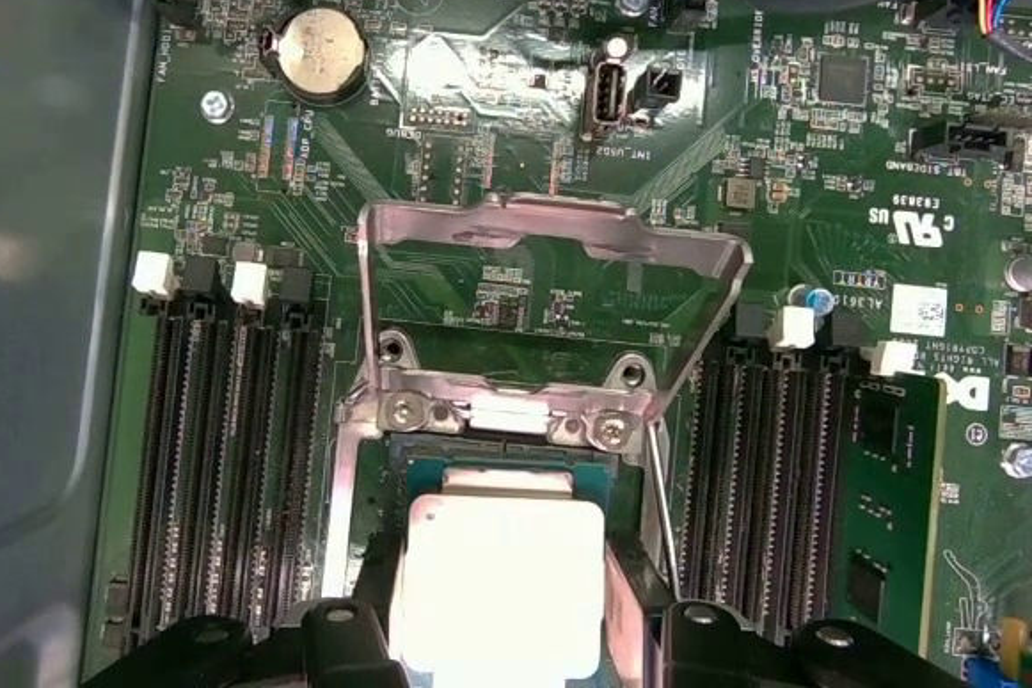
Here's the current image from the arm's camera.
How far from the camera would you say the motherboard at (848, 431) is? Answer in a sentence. In this image, the depth of the motherboard at (848, 431) is roughly 15.6 cm.
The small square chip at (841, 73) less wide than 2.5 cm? Yep
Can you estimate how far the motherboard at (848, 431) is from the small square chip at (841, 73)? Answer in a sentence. The distance of the small square chip at (841, 73) from the motherboard at (848, 431) is about 8.3 cm.
